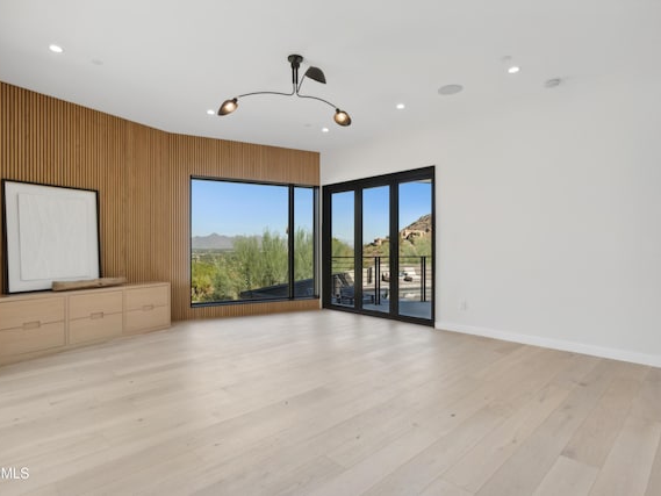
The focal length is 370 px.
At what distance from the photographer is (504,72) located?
3.64m

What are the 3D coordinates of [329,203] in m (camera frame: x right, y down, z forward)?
(-0.03, -0.79, 6.60)

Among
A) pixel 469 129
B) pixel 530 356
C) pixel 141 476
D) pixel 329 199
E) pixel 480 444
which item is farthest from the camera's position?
pixel 329 199

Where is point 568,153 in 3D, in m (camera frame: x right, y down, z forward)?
(2.55, -1.01, 4.03)

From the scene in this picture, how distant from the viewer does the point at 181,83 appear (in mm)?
3793

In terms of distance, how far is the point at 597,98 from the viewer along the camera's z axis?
385 centimetres

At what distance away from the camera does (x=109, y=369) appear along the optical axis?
329cm

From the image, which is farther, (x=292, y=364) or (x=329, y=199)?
(x=329, y=199)

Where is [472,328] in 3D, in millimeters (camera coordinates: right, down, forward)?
(1811, 1029, 4783)

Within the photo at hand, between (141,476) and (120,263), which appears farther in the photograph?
(120,263)

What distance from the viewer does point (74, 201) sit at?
4.32m

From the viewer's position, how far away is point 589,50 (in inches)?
129

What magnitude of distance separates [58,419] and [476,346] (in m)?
3.88

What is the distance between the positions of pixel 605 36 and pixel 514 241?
2139mm

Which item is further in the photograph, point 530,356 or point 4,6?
point 530,356

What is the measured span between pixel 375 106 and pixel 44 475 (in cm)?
443

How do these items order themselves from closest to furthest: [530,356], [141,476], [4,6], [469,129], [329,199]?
[141,476], [4,6], [530,356], [469,129], [329,199]

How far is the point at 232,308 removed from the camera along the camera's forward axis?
5.93m

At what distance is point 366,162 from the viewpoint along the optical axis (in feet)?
19.6

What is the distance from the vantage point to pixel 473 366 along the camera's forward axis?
3.48 meters

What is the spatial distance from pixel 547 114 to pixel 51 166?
18.6ft

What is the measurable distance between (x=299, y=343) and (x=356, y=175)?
121 inches

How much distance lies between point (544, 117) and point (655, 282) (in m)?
2.00
